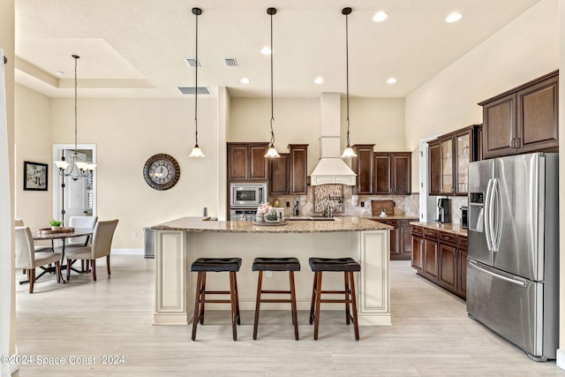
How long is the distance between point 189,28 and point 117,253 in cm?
509

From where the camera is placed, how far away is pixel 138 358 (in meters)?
2.68

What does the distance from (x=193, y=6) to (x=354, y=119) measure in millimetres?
4527

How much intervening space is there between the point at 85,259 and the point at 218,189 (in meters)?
2.51

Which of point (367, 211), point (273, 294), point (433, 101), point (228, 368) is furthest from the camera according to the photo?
point (367, 211)

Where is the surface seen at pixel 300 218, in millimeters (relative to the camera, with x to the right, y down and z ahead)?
(358, 593, 6203)

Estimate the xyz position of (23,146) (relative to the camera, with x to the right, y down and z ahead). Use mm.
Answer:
(-5016, -820, 6074)

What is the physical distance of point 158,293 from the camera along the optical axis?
3316 mm

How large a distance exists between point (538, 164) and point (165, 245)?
11.5 feet

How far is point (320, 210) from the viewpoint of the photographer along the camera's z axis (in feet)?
22.5

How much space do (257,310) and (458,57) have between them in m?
4.77

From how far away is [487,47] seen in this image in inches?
168

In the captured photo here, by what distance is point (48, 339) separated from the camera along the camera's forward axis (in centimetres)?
301

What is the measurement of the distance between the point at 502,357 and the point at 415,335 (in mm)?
699

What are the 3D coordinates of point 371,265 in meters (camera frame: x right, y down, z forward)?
(0.94, 0.82, 3.33)

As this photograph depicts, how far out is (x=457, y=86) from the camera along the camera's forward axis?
4980mm

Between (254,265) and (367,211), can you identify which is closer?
(254,265)

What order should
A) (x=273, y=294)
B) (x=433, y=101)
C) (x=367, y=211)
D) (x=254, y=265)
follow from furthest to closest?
(x=367, y=211), (x=433, y=101), (x=273, y=294), (x=254, y=265)

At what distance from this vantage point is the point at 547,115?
269 cm

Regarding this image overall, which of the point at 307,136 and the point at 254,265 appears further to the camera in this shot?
the point at 307,136

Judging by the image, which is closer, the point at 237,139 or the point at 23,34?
the point at 23,34

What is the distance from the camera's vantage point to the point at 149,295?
14.0ft

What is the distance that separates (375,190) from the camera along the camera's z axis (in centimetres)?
665
